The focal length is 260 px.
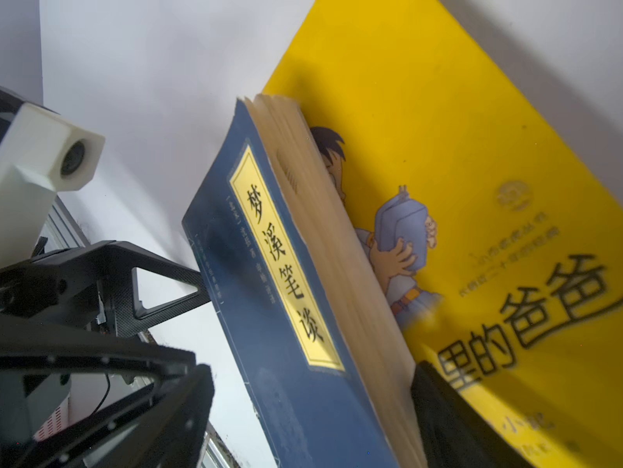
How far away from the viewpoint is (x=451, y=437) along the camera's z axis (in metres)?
0.071

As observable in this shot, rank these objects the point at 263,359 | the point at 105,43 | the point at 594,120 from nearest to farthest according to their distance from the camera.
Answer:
the point at 594,120 → the point at 263,359 → the point at 105,43

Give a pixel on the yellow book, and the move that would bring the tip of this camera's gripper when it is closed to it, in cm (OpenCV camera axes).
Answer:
(502, 170), offset (6.1, -6.8, -1.2)

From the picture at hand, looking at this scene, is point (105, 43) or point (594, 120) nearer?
point (594, 120)

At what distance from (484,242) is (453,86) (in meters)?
0.050

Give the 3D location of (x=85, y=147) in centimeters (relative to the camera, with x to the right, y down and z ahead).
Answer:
(-12.0, -4.3, 13.7)

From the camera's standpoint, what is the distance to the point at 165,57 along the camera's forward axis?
0.193 meters

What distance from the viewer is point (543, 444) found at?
91mm

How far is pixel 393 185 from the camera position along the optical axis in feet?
0.342

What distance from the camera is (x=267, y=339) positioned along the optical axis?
12.0 cm

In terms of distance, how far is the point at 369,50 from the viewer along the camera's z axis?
100 mm

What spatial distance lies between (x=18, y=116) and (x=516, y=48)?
0.203 m

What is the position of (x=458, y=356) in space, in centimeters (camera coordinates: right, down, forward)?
(5.6, 4.3, 10.1)

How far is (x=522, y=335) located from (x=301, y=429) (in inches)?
3.62

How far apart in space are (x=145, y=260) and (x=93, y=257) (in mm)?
30

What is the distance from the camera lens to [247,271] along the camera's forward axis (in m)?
0.123

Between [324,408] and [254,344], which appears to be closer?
[324,408]

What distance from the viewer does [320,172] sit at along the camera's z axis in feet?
0.363
